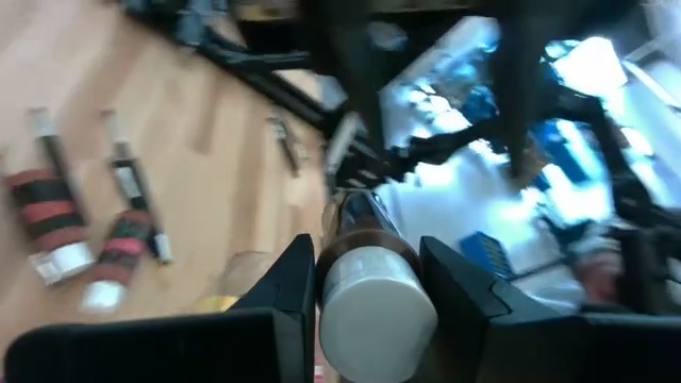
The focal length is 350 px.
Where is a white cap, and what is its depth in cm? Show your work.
Location: (379, 315)
Edges: (321, 312), (437, 317)
Apparent size = √((437 − 321)² + (317 − 312)²) = 116 px
True size ≈ 2.5 cm
Depth = focal length × true size / apparent size = 350 × 2.5 / 116 = 7.5 cm
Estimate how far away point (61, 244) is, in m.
0.296
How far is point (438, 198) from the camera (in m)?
3.451
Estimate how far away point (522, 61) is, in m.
0.125
